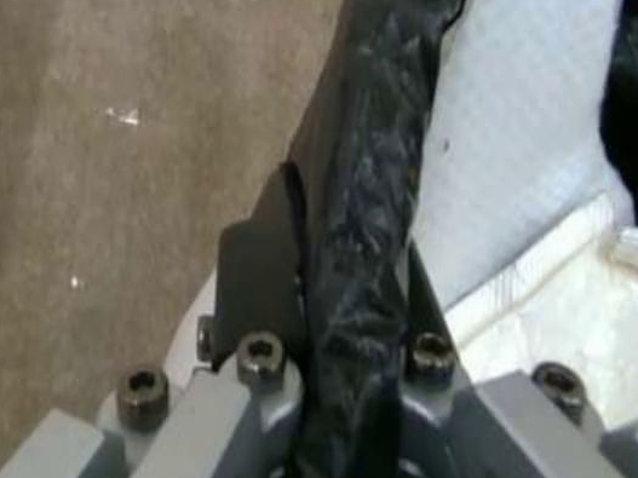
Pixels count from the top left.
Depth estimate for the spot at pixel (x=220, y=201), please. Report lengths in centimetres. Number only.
59.7
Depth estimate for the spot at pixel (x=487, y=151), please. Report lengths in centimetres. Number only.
16.1
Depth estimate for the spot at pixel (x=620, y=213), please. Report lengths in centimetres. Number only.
18.4
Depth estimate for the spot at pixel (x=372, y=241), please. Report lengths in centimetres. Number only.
10.2
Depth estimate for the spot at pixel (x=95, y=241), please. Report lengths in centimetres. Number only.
55.4
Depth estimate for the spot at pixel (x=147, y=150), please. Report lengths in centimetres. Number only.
60.4
